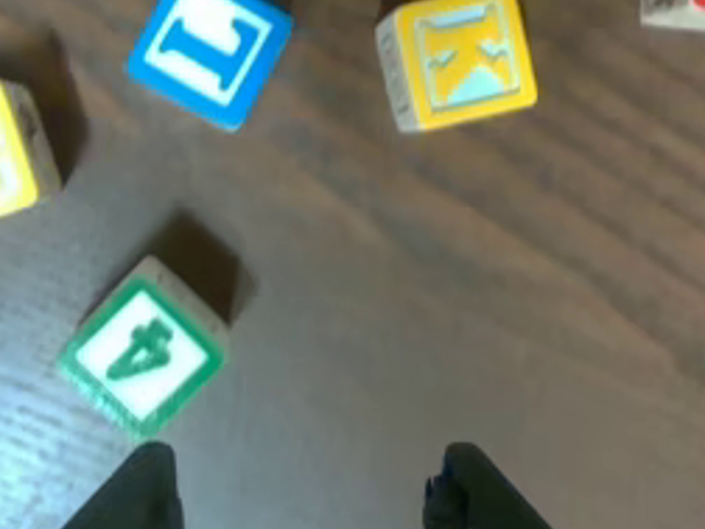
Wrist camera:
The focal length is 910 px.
If you read the image row by row starting at the bottom edge, which of the green-topped cube located at [144, 354] or the blue cube located at [214, 37] comes up first?
A) the green-topped cube
B) the blue cube
A) the green-topped cube
The blue cube located at [214, 37] would fall on which page of a book spread, right or left, if the image is printed as-is?
A) left
B) right
A) left
Which way should the camera pan to push the blue cube located at [214, 37] further from the centre of the view, right or left?
A) right
B) left
A) right
